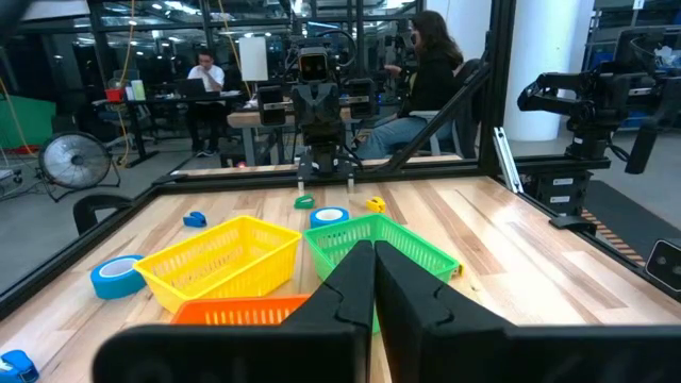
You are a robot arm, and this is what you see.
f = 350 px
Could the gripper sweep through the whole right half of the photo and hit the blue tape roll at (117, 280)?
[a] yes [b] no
b
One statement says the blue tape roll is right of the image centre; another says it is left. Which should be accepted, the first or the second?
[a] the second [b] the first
a
